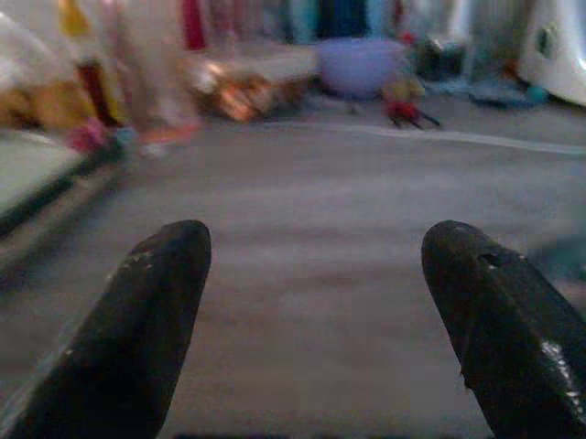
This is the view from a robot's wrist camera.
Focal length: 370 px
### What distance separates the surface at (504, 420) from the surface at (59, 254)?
26.9 centimetres

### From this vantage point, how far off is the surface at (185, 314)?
8.0 centimetres

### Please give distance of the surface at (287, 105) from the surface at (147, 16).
17.0 centimetres

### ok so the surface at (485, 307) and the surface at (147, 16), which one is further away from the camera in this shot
The surface at (147, 16)

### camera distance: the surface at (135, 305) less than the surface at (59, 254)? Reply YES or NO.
YES

